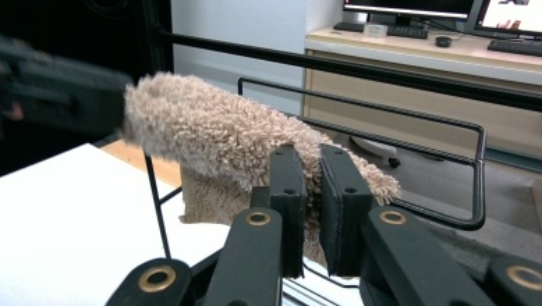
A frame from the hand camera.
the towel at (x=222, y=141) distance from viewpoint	0.117 m
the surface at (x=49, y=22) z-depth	1.242 m
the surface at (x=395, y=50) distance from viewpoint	1.176 m
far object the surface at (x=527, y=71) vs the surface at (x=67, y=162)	The surface at (x=527, y=71)
